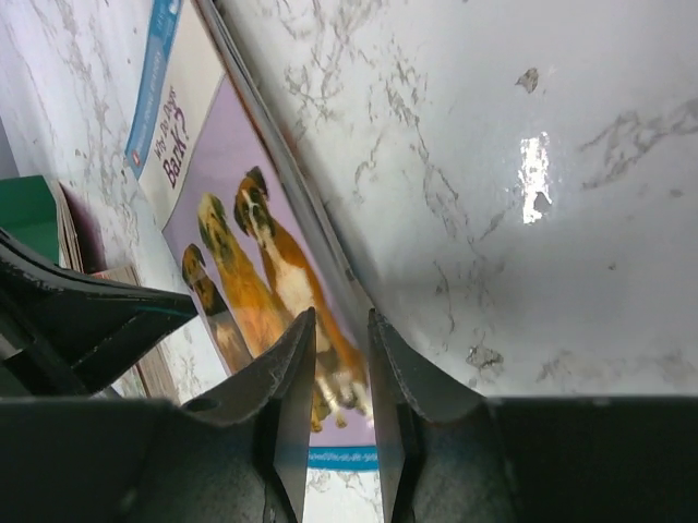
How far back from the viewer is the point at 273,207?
0.548 ft

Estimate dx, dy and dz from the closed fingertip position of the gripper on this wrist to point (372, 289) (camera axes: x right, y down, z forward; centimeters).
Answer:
(1.2, -1.0, 1.4)

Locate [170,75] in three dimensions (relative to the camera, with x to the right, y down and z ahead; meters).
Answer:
(-0.085, -0.090, 0.203)

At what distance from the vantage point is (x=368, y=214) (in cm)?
15.4

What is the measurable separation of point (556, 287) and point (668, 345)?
0.03 metres

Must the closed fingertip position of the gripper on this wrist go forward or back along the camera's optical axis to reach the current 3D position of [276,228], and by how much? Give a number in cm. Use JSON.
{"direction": "forward", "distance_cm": 2.1}

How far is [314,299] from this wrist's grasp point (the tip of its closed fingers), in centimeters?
2.0

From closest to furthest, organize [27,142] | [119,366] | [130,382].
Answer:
[119,366], [130,382], [27,142]

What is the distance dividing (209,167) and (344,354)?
0.352ft

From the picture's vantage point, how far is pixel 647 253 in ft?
0.32

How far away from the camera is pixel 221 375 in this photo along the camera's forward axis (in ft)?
0.96

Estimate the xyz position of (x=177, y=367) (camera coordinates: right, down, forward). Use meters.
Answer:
(-0.143, 0.089, 0.356)

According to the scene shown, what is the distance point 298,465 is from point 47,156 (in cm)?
52.8

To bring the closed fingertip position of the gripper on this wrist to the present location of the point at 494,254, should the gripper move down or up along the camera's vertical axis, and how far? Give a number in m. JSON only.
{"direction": "up", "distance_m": 0.023}

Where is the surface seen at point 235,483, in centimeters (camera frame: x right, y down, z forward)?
(-1.5, 2.9, 5.6)

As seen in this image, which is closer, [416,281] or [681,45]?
[681,45]

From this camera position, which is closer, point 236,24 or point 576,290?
point 576,290

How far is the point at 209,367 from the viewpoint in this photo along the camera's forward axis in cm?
30.4

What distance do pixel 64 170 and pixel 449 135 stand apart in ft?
1.50

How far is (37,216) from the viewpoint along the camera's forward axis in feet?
1.61

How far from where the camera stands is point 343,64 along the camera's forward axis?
14.3 cm

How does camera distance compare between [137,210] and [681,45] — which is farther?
[137,210]

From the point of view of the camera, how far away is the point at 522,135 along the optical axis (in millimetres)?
109

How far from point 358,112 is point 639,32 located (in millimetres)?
81

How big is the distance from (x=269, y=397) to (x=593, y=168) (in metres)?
0.09

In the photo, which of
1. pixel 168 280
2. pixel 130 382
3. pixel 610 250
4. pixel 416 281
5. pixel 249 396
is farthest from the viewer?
pixel 130 382

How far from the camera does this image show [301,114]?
0.16 metres
